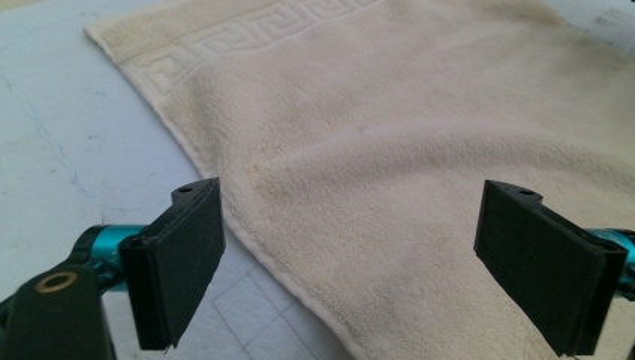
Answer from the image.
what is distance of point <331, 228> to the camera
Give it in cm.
16.7 cm
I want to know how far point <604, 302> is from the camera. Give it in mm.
64 mm
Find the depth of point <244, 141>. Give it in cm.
19.1 cm
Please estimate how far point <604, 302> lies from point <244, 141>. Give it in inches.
6.6 in
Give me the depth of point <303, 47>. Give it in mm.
244 mm
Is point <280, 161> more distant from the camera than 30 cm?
no
